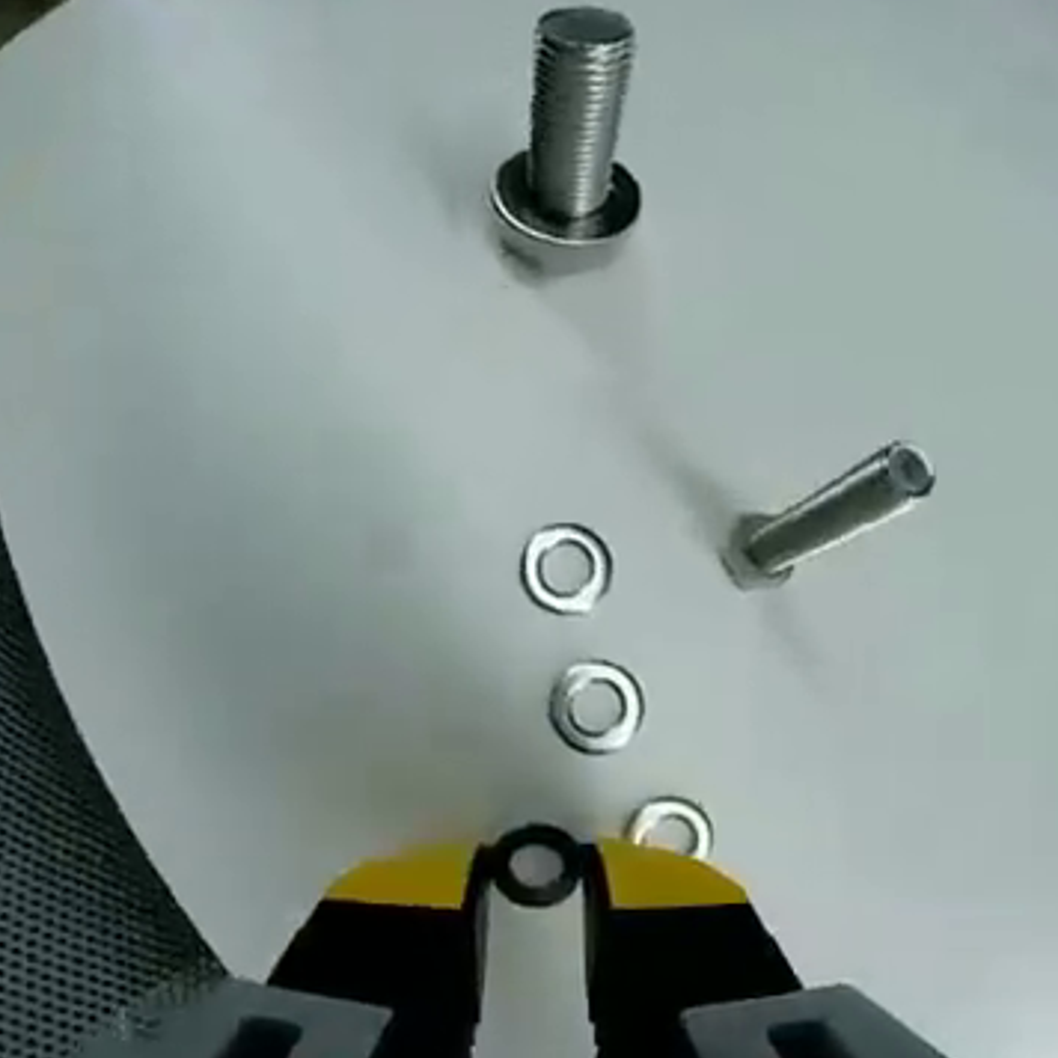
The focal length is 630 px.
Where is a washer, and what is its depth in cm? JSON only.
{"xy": [557, 539], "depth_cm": 13.6}
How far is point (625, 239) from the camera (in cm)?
13.8
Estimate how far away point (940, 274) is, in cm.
15.5
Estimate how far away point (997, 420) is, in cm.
14.6
